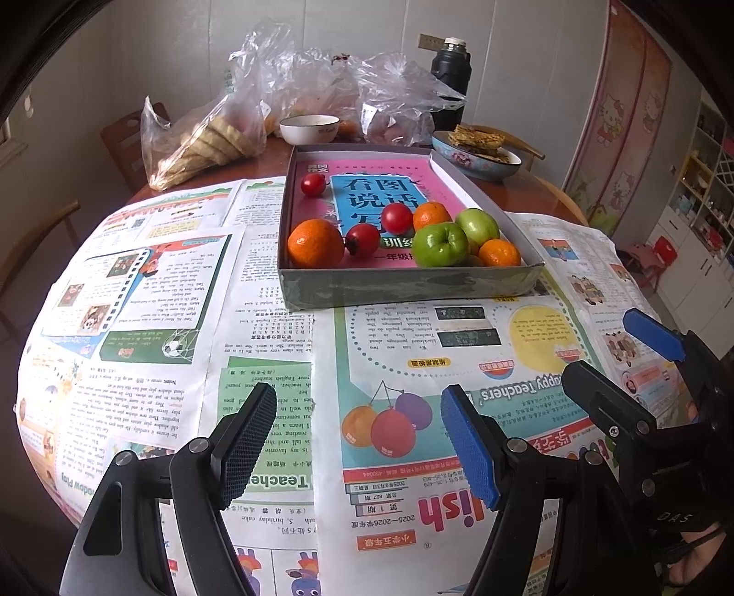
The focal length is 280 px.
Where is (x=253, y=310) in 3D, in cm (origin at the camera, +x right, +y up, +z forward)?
(-8.4, 0.3, 20.7)

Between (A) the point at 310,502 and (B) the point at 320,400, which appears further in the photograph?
(B) the point at 320,400

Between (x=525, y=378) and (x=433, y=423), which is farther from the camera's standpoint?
(x=525, y=378)

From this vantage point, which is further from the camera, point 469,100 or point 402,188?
point 469,100

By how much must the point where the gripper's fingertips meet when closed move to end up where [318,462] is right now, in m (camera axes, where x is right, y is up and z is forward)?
(-0.023, -0.047, 0.009)

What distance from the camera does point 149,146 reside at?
0.978 ft

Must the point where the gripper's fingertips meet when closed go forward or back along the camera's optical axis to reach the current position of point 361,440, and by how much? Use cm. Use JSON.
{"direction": "forward", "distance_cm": 1.9}

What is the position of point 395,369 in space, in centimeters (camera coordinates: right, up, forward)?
(2.2, -3.7, 18.2)

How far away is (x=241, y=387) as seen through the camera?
164 millimetres

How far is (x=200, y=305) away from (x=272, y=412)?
0.145 metres

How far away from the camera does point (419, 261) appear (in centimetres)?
20.6

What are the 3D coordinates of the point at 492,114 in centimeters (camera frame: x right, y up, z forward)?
(62.3, 94.6, 99.3)

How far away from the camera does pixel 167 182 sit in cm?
35.4

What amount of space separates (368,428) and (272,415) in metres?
0.067

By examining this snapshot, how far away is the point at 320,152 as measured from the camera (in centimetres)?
38.2

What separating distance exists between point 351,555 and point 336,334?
0.470 ft

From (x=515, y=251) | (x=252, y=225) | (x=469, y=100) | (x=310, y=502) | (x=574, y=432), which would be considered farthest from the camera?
(x=469, y=100)

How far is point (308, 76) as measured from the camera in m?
0.389

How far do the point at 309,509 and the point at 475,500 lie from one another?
91mm

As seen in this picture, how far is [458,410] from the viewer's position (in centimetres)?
9.7

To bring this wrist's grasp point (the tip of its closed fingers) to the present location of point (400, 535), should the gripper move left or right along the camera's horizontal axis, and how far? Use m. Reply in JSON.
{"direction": "right", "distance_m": 0.020}

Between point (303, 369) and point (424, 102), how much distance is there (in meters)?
0.491

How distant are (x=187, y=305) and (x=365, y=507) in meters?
0.201

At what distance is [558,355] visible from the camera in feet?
0.649

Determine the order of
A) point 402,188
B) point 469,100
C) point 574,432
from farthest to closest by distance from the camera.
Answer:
point 469,100 → point 402,188 → point 574,432

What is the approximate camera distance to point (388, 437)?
0.497 ft

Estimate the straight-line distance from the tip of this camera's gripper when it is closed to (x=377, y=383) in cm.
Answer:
4.6
